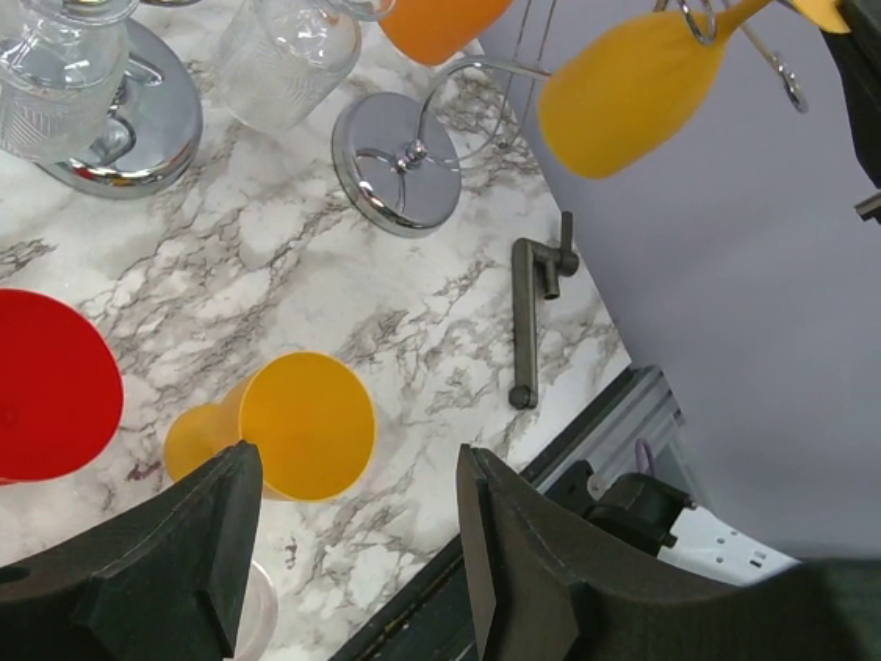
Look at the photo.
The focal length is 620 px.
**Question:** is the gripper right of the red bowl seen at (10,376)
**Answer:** Yes.

